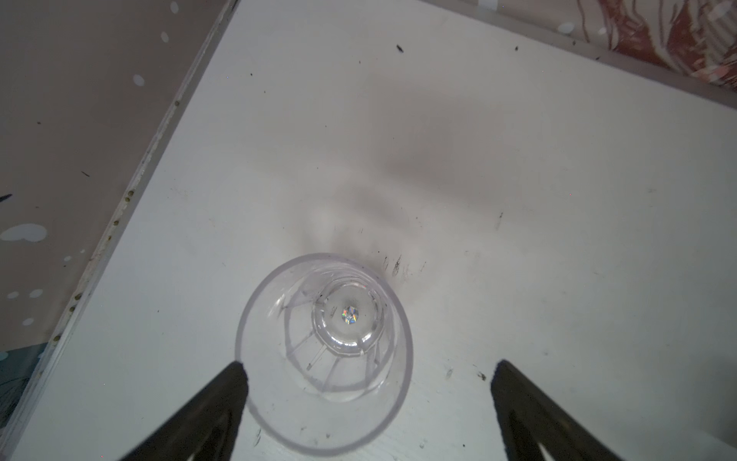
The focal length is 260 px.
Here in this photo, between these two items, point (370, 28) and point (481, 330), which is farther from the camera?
point (370, 28)

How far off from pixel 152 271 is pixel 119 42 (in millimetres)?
198

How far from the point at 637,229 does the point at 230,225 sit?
1.071 ft

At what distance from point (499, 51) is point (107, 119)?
37.0cm

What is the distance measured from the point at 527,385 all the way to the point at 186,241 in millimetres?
257

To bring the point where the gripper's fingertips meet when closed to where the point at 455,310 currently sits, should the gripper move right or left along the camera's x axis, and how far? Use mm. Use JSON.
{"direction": "right", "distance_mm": 70}

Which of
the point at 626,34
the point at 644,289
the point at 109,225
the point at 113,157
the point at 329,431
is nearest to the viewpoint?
the point at 329,431

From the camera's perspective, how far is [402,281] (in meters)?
0.207

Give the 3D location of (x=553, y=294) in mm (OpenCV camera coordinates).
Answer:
(142, 49, 197)

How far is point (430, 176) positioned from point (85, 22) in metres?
0.307

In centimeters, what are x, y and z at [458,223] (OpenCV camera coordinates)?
(7.4, -0.1, 20.9)

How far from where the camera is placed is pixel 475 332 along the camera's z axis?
0.198 metres

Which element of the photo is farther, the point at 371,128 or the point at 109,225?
the point at 109,225

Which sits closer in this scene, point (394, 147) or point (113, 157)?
point (394, 147)

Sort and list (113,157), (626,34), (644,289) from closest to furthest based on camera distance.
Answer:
(644,289)
(626,34)
(113,157)

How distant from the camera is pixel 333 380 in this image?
203 millimetres

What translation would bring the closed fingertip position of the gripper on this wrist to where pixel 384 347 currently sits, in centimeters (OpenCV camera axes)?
(1.4, 3.8, 10.8)

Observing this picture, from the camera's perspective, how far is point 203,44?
307 mm

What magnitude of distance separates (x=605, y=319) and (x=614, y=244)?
0.175 feet

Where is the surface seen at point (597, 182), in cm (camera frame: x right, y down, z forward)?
(18.2, -3.1, 20.5)

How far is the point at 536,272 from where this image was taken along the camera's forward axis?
20.0 centimetres

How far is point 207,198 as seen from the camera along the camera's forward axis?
0.757 ft

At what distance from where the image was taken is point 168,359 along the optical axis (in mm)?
216

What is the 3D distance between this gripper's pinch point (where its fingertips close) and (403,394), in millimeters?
33

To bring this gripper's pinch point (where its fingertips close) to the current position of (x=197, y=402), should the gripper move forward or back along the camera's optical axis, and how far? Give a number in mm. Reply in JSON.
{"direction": "back", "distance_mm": 20}

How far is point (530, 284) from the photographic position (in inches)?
7.84

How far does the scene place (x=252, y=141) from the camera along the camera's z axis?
0.234m
